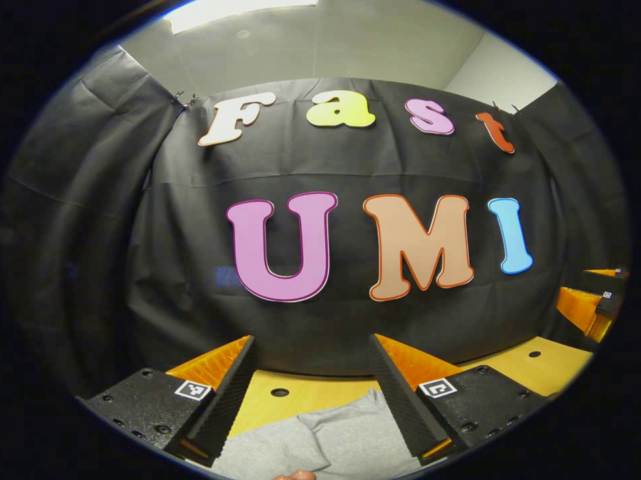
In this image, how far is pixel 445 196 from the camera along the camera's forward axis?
0.538 metres

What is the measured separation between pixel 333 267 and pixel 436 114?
77.4 cm

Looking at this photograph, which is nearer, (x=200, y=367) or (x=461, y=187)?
(x=200, y=367)

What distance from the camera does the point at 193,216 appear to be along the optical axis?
57.2 cm

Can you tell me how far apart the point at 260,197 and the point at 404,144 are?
1.595 ft

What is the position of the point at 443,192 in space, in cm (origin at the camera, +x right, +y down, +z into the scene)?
(36.5, -16.1, 54.7)

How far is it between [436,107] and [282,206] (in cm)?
77.8

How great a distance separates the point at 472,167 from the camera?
576 millimetres

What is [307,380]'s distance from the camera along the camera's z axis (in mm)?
513

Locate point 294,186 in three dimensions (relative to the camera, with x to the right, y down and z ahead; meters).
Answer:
(-0.071, -0.170, 0.575)

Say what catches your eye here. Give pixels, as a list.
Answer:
- grey garment (319, 440)

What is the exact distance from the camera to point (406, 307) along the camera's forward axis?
1.633 feet

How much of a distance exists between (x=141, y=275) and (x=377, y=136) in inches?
36.09

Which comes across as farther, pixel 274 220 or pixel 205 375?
pixel 274 220

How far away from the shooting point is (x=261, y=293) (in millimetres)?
535

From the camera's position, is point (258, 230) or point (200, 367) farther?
point (258, 230)

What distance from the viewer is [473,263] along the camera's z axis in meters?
0.506

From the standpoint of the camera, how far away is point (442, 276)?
0.499 m
